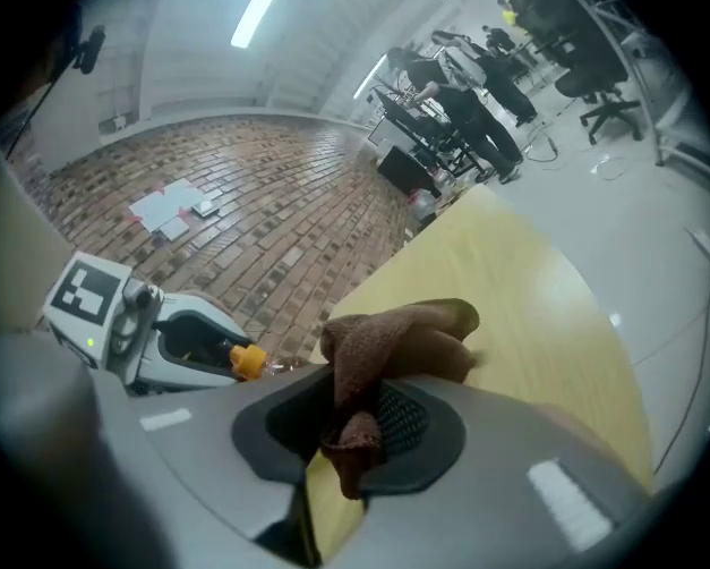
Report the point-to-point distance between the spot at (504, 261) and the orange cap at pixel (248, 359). about 27.2 cm
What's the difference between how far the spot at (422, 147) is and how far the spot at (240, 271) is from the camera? about 143.9 cm
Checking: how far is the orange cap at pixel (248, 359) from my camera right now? about 14.4 cm
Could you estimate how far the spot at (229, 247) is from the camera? about 53.7 cm
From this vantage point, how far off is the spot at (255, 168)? about 80.3 cm
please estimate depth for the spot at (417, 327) about 8.8 cm
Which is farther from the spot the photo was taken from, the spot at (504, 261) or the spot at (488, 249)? the spot at (488, 249)
